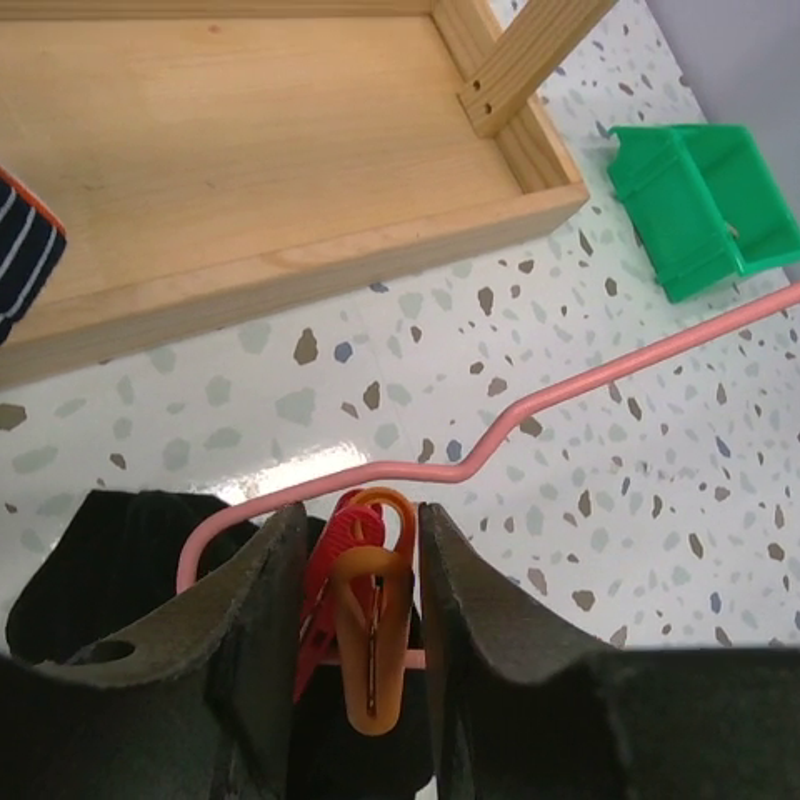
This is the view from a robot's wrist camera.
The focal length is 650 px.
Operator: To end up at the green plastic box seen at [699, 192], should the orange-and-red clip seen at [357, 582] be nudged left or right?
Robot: right
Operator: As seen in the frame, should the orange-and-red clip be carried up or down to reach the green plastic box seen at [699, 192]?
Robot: up
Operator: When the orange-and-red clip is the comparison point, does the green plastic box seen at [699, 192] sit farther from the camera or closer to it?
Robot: farther
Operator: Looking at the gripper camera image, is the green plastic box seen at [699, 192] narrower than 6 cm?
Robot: nope
